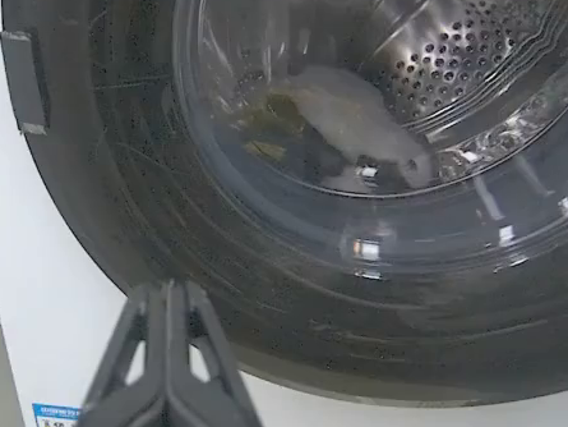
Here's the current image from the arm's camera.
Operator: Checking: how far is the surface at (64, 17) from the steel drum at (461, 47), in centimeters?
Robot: roughly 24.6 centimeters
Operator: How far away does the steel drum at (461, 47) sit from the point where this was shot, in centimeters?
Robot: roughly 42.3 centimeters
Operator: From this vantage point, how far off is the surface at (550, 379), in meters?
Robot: roughly 0.451 meters
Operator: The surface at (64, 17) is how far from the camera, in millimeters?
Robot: roughly 356 millimeters
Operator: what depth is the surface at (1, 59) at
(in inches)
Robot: roughly 14.0 inches
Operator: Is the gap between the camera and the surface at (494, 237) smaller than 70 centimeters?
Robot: yes
